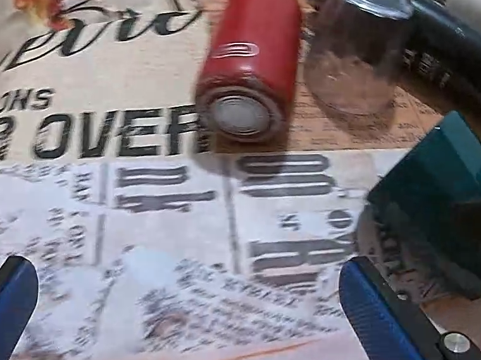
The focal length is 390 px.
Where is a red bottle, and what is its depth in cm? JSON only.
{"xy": [244, 93], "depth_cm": 20.5}
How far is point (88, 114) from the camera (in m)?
0.270
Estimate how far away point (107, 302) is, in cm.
18.8
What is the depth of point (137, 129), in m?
0.260
